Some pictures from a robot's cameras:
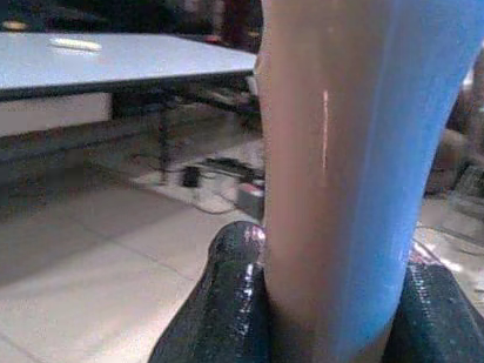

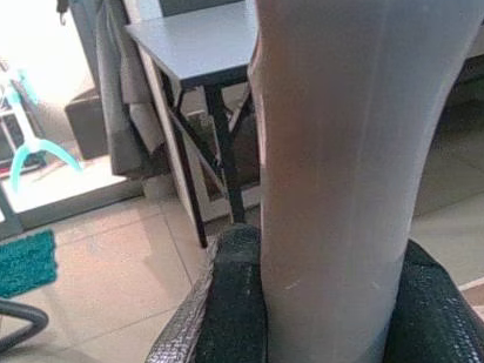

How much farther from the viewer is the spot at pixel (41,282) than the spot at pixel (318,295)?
1.213 metres.
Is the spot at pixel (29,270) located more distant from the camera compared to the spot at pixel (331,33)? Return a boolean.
True
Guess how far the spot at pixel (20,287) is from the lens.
1.270 metres.
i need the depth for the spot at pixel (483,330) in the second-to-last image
0.062 metres.
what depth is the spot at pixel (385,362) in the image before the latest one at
0.072 metres.
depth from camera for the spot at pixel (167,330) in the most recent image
0.065 metres.
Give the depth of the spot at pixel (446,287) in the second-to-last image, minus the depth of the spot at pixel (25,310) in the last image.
-0.905 metres.
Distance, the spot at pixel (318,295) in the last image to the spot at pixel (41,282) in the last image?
1.348 metres.
